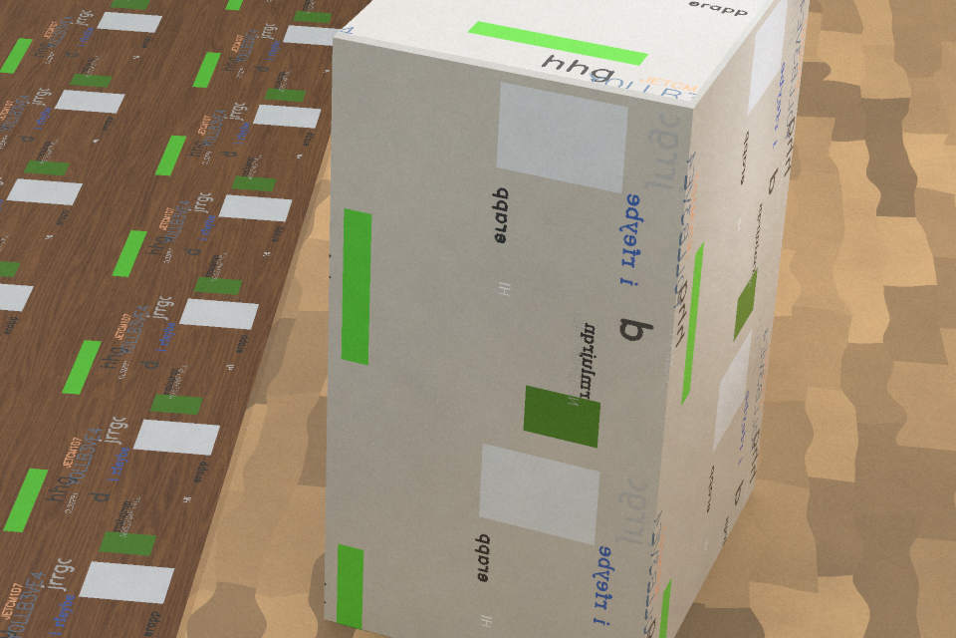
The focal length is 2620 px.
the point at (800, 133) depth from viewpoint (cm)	69.6
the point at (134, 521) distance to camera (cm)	218.5
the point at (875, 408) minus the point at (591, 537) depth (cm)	10.8
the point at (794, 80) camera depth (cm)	49.4
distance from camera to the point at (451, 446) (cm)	47.0
